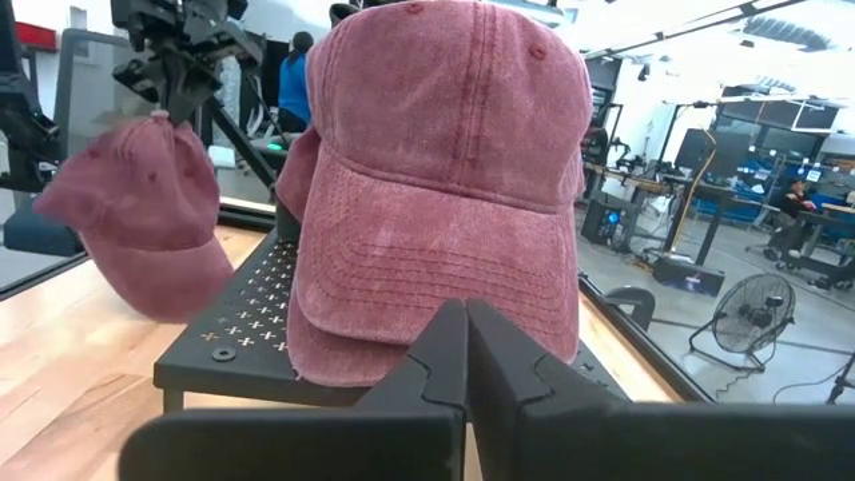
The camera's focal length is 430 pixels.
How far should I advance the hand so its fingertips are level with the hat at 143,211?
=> 271 millimeters
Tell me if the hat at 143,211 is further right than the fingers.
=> nope
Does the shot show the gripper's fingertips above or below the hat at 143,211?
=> below
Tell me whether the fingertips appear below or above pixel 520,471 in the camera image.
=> above
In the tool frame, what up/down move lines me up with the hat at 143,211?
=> 52 millimeters down
